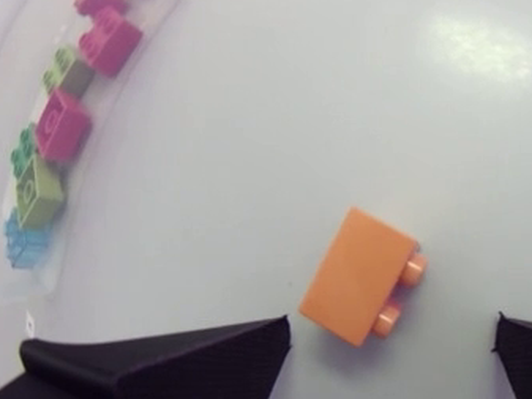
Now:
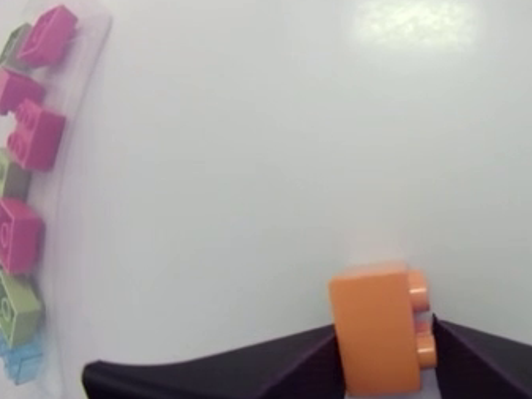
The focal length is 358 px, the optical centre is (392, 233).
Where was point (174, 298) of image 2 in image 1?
[200, 219]
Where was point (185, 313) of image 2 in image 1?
[207, 235]
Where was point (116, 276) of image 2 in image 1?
[149, 186]
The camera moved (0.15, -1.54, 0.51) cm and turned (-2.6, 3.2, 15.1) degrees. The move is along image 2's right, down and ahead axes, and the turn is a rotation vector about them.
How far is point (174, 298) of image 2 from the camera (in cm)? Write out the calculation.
Match in image 1: (200, 219)
Lens distortion: too large to triangulate
Depth by eye ≈ 11.8 cm
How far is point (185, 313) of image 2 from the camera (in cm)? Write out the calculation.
Match in image 1: (207, 235)
Lens distortion: too large to triangulate
Depth by eye ≈ 11.8 cm
